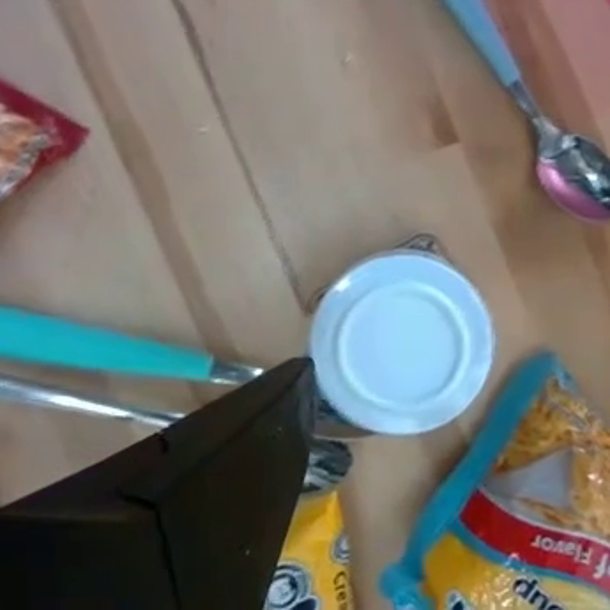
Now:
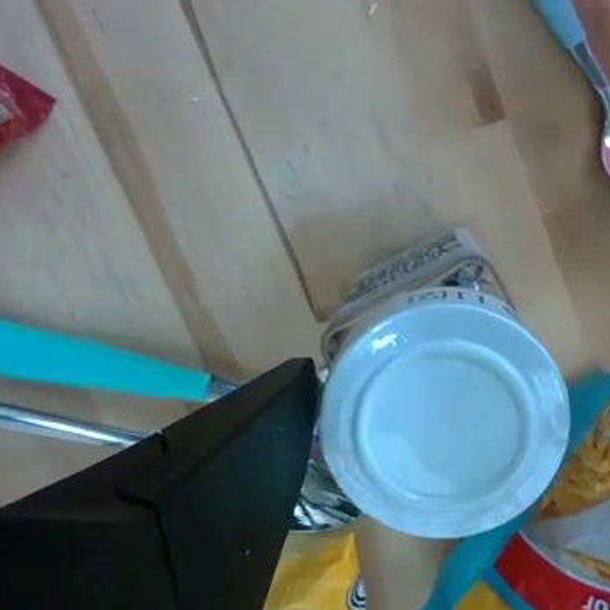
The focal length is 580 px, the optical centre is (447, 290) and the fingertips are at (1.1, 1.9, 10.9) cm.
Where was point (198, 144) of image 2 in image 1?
[206, 165]
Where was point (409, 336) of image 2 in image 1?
[376, 279]
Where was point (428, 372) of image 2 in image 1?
[392, 309]
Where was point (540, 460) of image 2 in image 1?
[471, 372]
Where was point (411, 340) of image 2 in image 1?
[378, 282]
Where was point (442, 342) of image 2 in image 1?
[403, 284]
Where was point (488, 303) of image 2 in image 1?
[442, 262]
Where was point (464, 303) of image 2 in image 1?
[421, 256]
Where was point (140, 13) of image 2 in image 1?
[160, 60]
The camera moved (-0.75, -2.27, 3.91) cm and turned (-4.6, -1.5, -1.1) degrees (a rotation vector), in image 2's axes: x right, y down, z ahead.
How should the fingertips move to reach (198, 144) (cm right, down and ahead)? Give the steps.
In image 1: (206, 165)
Lens distortion: small
Corrected for the turn = (206, 165) rotated by (4.6, 1.5, 1.1) degrees = (222, 112)
Shift in y = 112 − 144 = -32 px
Pixels from centre = 112 − 290 = -178 px
Depth = (focal length × move down − pixels from centre × move ahead) ÷ shift = (580 × (-2.27) − (-178) × 3.91) ÷ (-32) = (-1316.6 − (-695.98)) ÷ (-32) = -620.62 ÷ (-32) = 19.4 cm
Right of the camera = (x − centre x) × depth ÷ focal length = (198 − 447) × 19.4 ÷ 580 = -8.3 cm
Down from the camera = (y − centre y) × depth ÷ focal length = (144 − 290) × 19.4 ÷ 580 = -4.9 cm
Offset = (right, down, depth) − fingertips = (-8.3, -4.9, 19.4) − (1.1, 1.9, 10.9) = (-9.4, -6.8, 8.5) cm
Between the fingers? no
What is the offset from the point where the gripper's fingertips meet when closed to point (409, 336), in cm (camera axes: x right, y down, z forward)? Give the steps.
In image 1: (376, 279)
Lens distortion: small
Corrected for the turn = (376, 279) rotated by (4.6, 1.5, 1.1) degrees = (392, 231)
Shift in y = 231 − 336 = -105 px
Pixels from centre = 231 − 290 = -59 px
Depth = (focal length × move down − pixels from centre × move ahead) ÷ shift = (580 × (-2.27) − (-59) × 3.91) ÷ (-105) = (-1316.6 − (-230.69)) ÷ (-105) = -1085.91 ÷ (-105) = 10.3 cm
Right of the camera = (x − centre x) × depth ÷ focal length = (409 − 447) × 10.3 ÷ 580 = -0.7 cm
Down from the camera = (y − centre y) × depth ÷ focal length = (336 − 290) × 10.3 ÷ 580 = 0.8 cm
Offset = (right, down, depth) − fingertips = (-0.7, 0.8, 10.3) − (1.1, 1.9, 10.9) = (-1.8, -1.1, -0.6) cm
Between the fingers? maybe
